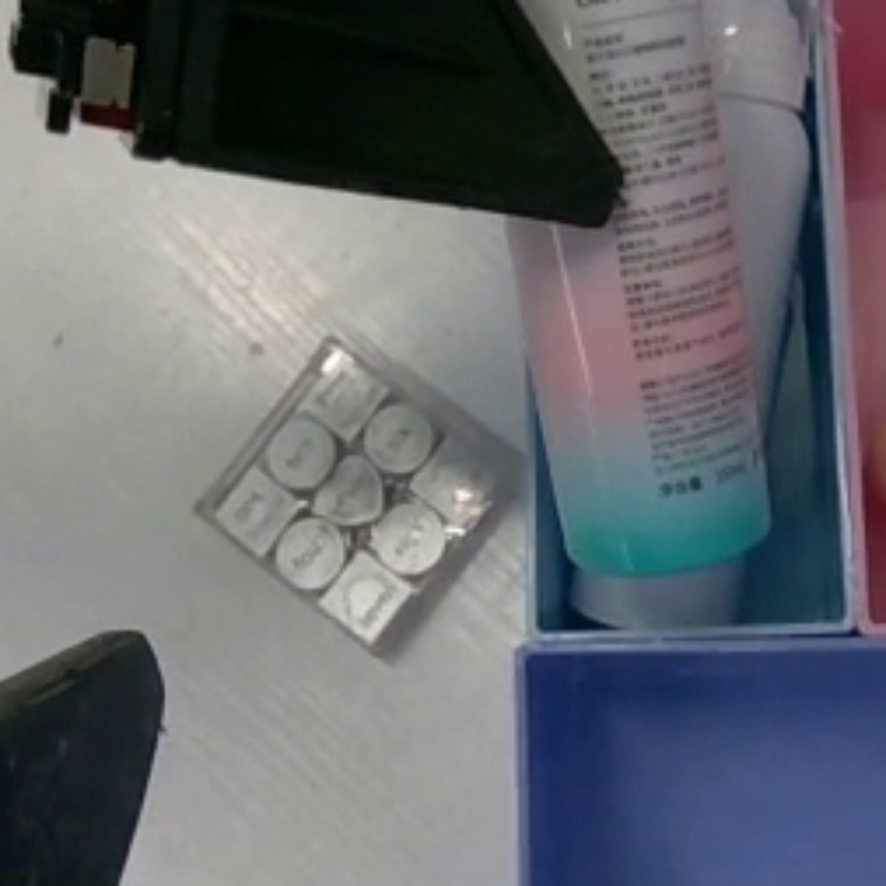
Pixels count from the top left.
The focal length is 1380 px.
(1) Where, left or right, would the white plastic bottle located at column 639, row 330 be in a left-right mirrored copy of the picture?
Solution: left
(2) Suppose the image is cut in two down the middle and only the right piece is saved. Is the white plastic bottle located at column 639, row 330 in the saved piece?
Solution: yes
